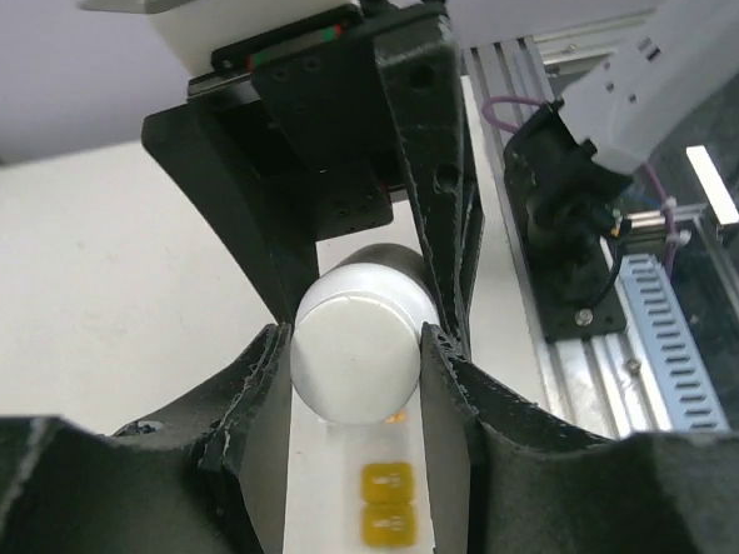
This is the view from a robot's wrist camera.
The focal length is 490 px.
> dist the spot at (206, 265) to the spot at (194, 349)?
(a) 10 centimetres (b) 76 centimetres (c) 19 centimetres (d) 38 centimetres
a
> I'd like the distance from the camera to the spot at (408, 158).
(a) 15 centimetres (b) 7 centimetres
a
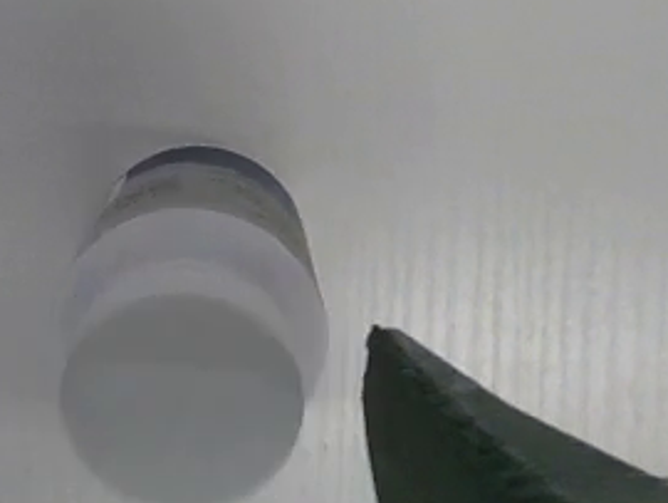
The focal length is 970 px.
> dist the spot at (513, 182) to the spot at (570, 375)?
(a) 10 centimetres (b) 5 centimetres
b
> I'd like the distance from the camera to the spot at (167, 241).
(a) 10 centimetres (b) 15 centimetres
b
